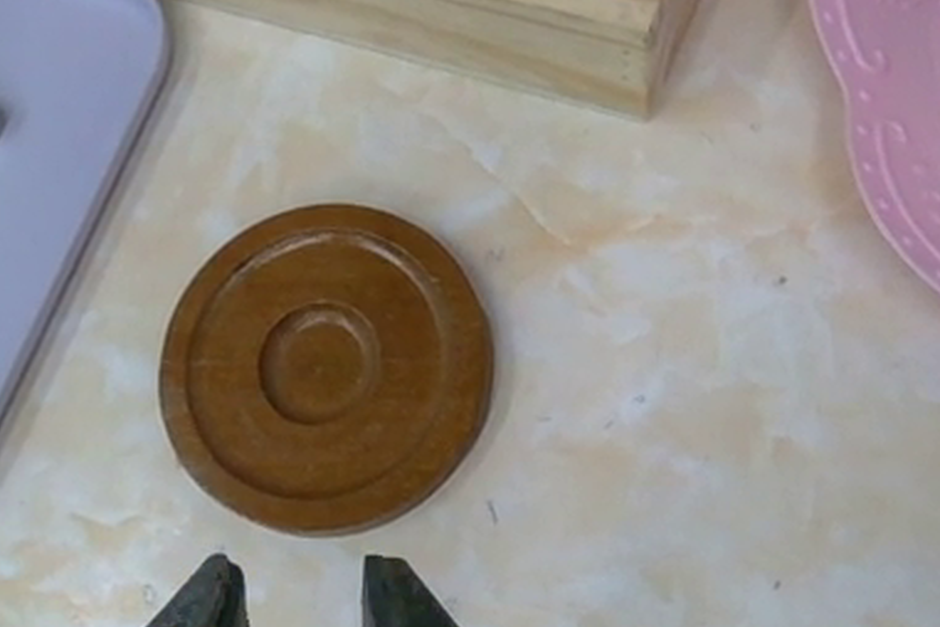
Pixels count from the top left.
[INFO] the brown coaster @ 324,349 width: 11.0 centimeters
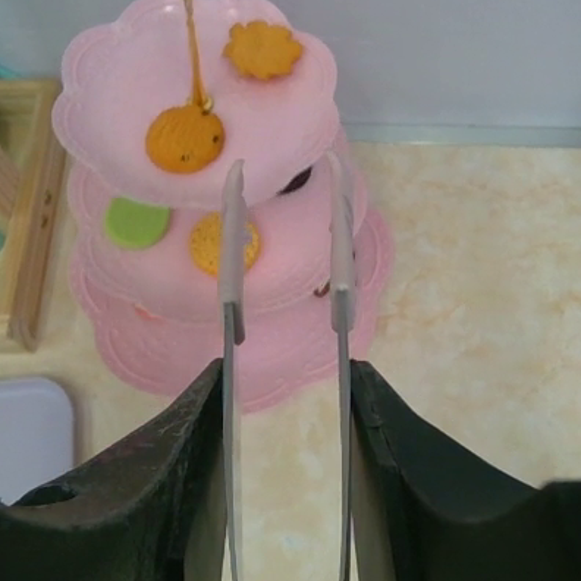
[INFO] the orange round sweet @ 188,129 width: 4.1 centimeters
